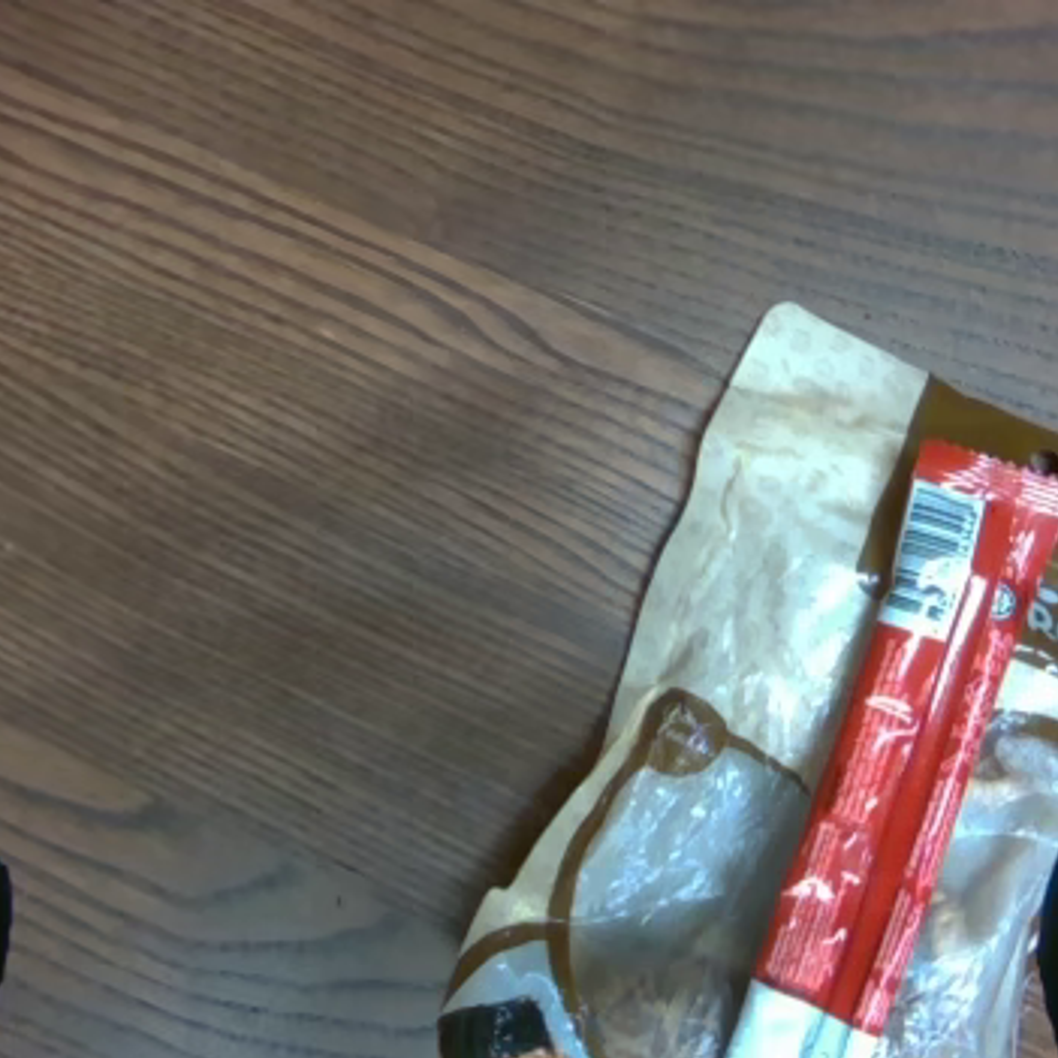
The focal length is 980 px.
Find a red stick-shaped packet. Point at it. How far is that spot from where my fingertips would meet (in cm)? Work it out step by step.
Where the fingertips would meet: at (503, 892), depth ≈ 9.5 cm
Red stick-shaped packet: at (987, 510), depth ≈ 21.2 cm
Forward = object depth − fingertip depth = 21.2 − 9.5 = 11.7 cm
Right of the fingertips ≈ 10.4 cm
Down from the fingertips ≈ -4.1 cm
Total distance = √(forward² + right² + down²) = √(11.7² + 10.4² + (-4.1)²) = 16.2 cm
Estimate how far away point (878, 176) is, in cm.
25.0
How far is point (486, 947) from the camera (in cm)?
23.6
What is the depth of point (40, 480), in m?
0.262
